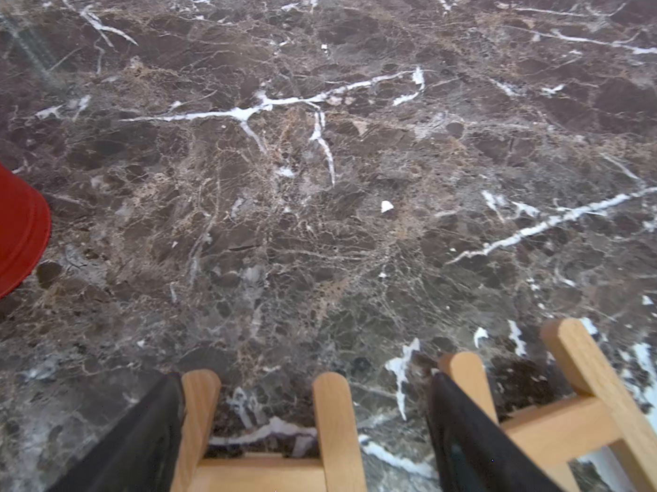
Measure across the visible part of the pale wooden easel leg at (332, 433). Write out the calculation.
Real size ≈ 1.9 cm
Edges: (317, 436), (356, 430)
Apparent size = √((356 − 317)² + (436 − 430)²) = 39 px
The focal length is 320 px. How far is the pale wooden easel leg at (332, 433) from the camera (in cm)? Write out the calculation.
Distance = focal length × real size / apparent size = 320 × 1.9 / 39 = 15.6 cm
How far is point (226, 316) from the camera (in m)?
0.20
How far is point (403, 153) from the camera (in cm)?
26.6
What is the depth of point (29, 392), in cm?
17.9
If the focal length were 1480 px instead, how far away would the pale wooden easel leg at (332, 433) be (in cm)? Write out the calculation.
Distance = focal length × real size / apparent size = 1480 × 1.9 / 39 = 72.1 cm
